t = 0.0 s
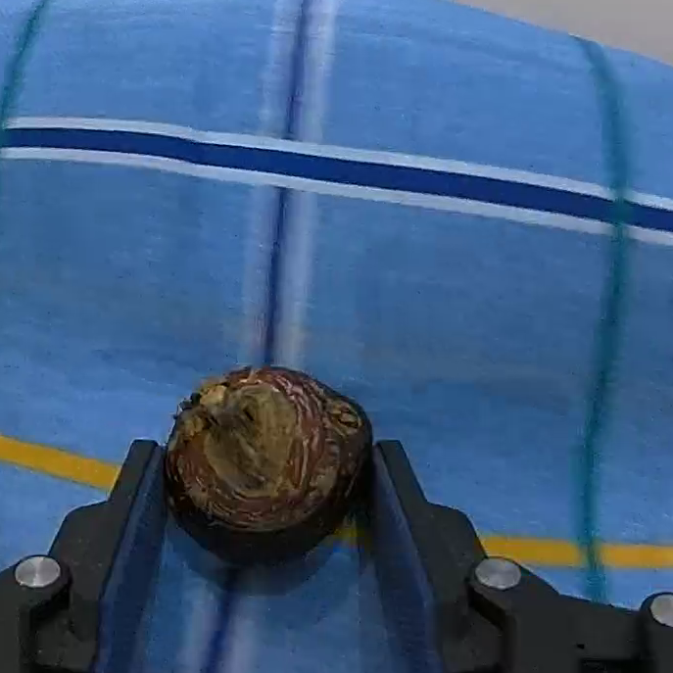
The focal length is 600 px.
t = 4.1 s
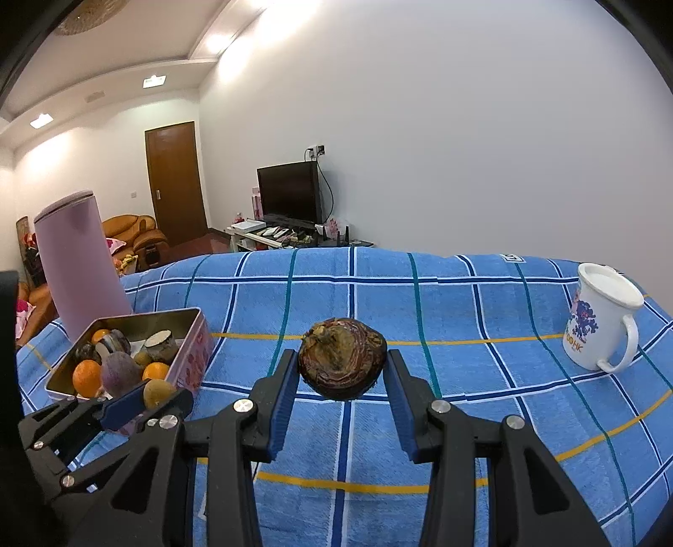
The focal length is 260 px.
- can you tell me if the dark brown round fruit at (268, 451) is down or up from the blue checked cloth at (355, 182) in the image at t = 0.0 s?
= down
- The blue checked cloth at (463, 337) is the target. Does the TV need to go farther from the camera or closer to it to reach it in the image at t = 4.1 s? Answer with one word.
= closer
